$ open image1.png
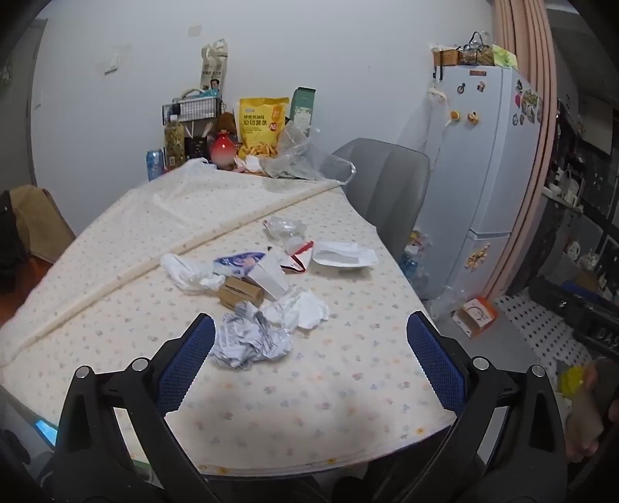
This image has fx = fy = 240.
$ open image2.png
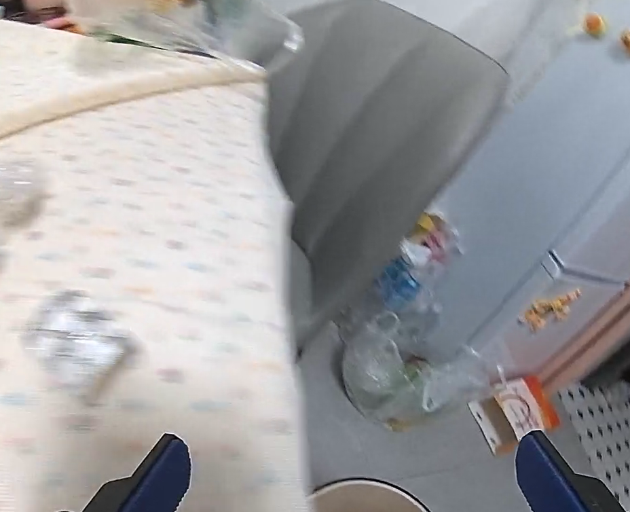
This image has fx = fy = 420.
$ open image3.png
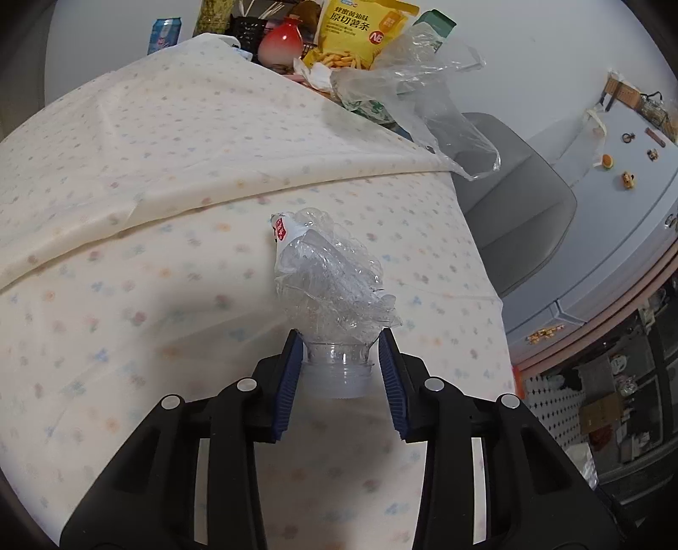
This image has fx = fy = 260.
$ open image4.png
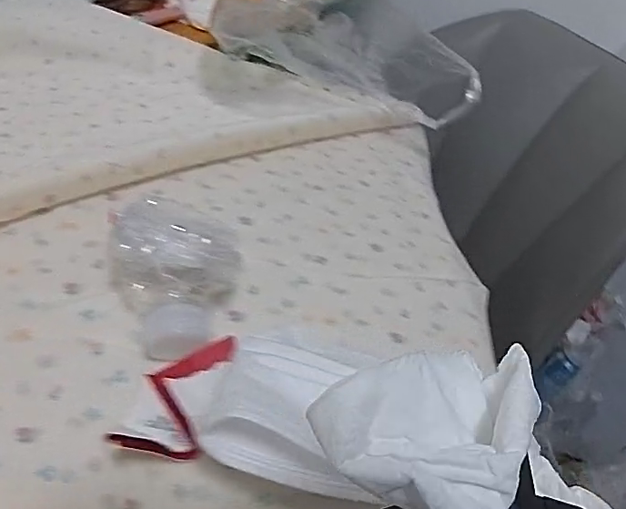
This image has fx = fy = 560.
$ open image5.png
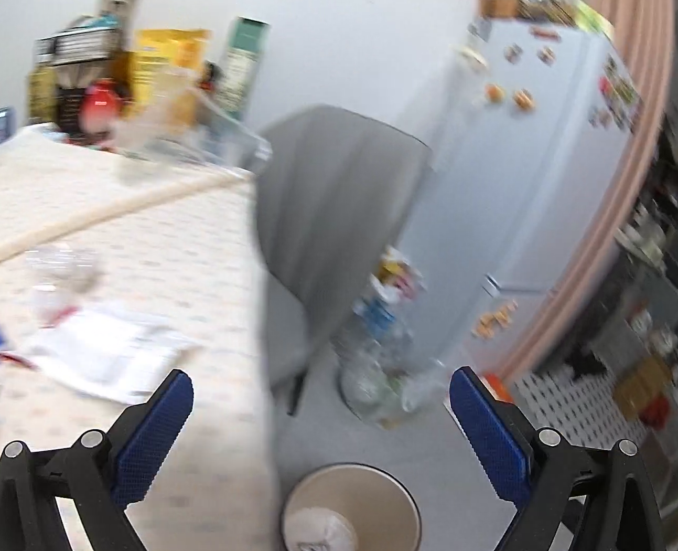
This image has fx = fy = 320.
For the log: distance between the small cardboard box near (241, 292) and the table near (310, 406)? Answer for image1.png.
around 15.0 centimetres
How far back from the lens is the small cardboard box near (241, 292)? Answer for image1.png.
around 26.9 centimetres
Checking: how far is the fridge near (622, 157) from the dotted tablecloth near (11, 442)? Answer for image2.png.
around 101.8 centimetres
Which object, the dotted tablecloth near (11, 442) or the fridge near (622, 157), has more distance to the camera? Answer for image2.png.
the fridge
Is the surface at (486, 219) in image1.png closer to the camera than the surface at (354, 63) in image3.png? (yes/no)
no
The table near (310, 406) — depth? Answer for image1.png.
around 18.4 centimetres
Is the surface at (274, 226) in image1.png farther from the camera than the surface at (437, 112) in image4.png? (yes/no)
no
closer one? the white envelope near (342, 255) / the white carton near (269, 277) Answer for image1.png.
the white carton
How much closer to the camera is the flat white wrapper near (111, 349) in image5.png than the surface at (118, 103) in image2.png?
18.4 centimetres
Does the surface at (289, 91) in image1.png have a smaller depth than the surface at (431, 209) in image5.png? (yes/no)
yes
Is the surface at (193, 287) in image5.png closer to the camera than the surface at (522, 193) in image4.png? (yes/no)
yes
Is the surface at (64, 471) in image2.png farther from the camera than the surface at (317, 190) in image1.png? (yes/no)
no
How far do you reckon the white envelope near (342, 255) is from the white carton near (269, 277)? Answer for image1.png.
around 11.1 centimetres
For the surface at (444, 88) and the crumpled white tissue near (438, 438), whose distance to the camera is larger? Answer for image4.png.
the surface at (444, 88)
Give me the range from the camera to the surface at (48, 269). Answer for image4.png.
around 27.7 centimetres
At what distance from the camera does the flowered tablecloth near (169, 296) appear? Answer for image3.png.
around 11.5 centimetres
